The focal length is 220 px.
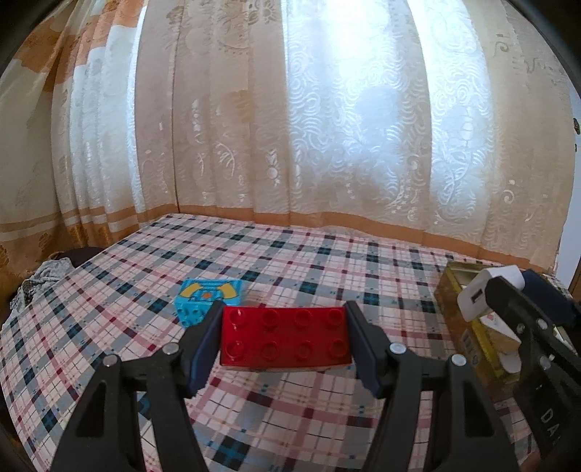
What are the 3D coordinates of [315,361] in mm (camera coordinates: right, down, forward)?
(14, 51, 90)

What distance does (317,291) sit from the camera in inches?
11.14

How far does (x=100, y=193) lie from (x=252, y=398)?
85.6cm

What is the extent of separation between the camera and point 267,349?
0.304 feet

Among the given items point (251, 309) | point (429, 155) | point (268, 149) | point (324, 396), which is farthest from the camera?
point (268, 149)

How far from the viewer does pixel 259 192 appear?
1.499 ft

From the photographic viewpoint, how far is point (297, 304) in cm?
25.9

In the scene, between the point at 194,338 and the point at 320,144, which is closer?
the point at 194,338

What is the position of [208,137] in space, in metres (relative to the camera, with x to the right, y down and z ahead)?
(-0.168, -0.247, 0.429)

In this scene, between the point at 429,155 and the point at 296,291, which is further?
the point at 429,155

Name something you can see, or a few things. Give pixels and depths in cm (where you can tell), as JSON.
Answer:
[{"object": "red studded toy brick", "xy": [285, 337], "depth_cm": 9.6}, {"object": "light blue printed brick", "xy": [208, 296]}]

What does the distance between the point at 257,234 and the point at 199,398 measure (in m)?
0.33

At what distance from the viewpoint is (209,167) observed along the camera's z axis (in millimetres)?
467

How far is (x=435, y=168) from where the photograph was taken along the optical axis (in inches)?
12.72

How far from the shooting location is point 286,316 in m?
0.10

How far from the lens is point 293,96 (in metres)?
0.33

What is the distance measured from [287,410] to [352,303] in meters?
0.11

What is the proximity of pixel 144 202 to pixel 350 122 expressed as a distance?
563mm
